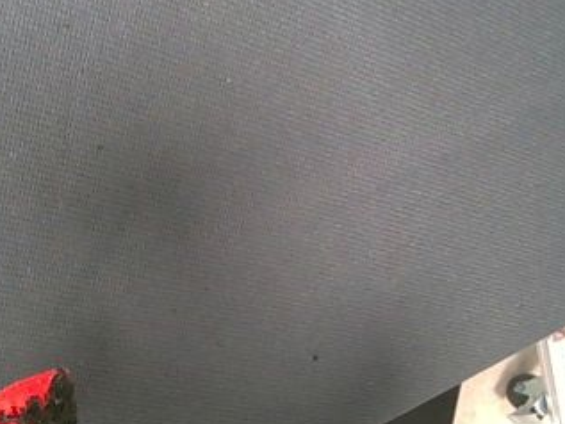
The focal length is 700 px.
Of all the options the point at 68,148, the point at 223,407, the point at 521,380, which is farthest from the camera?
the point at 521,380

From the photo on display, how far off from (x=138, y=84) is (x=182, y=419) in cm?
7.5

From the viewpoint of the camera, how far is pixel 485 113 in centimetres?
16.9

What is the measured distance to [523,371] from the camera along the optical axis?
1300mm

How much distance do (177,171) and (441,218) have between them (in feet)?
0.219

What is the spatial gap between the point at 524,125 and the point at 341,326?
68mm

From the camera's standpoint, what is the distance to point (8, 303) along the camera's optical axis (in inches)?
5.38

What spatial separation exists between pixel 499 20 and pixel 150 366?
114 millimetres

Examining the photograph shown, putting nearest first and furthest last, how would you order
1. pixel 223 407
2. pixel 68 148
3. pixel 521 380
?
pixel 68 148 < pixel 223 407 < pixel 521 380

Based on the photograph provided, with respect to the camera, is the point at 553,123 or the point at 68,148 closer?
the point at 68,148

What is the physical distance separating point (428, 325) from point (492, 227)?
0.030m

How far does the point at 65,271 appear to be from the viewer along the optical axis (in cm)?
14.0

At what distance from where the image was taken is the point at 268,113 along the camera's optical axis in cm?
14.9

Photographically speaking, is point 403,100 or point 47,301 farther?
point 403,100

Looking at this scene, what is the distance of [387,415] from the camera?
0.177m

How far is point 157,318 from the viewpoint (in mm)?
149

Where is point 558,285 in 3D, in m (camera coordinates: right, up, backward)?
(0.075, -0.020, -0.188)

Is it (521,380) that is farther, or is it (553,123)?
(521,380)

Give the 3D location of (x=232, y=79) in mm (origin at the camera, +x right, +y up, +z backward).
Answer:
(-10, 27, -145)

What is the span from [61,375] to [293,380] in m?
0.082

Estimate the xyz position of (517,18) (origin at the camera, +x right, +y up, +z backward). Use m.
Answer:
(0.056, 0.046, -0.167)

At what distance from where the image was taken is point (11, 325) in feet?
0.451

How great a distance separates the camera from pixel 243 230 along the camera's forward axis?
6.00 inches
